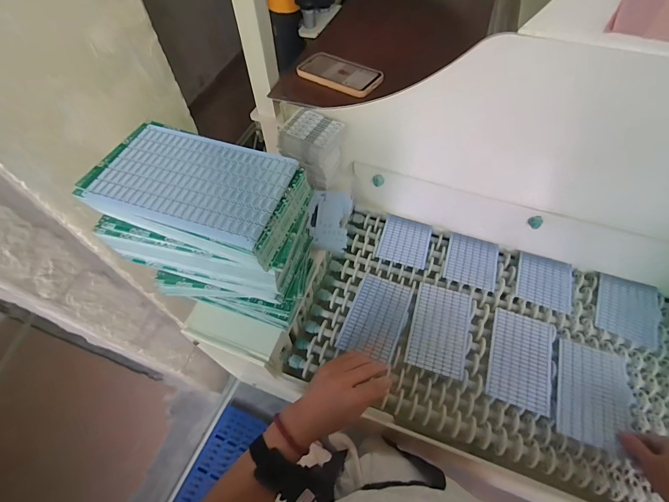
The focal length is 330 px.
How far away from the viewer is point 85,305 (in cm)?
63.4

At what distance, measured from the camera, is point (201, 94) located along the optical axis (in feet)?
8.084

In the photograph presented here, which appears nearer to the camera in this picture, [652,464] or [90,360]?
[652,464]

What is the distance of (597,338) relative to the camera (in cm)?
60.8

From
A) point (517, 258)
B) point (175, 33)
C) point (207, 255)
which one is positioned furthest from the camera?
point (175, 33)

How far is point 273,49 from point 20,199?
0.476 meters

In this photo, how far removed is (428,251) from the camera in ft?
2.311

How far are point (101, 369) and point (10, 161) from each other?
1840 mm

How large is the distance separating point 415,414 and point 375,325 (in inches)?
6.27

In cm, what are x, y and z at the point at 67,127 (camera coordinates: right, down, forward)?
(-39.8, -18.4, 49.1)

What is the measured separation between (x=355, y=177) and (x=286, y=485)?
53.2 cm

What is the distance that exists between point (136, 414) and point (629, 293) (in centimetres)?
228.0

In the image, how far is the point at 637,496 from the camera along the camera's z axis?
19.18 inches

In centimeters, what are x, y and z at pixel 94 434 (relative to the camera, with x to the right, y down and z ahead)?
(-129.3, 99.0, 177.5)

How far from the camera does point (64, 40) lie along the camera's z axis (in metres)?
0.463

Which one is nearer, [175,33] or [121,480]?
[121,480]

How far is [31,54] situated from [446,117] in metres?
0.741

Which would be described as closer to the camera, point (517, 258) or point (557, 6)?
point (557, 6)

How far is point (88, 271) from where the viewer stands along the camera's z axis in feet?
2.020

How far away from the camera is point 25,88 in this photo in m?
0.435

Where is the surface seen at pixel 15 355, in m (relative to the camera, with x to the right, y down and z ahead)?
(-1.544, 0.505, 1.597)

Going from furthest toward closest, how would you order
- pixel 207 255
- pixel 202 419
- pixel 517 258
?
pixel 202 419, pixel 517 258, pixel 207 255

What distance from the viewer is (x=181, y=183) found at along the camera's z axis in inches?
11.77
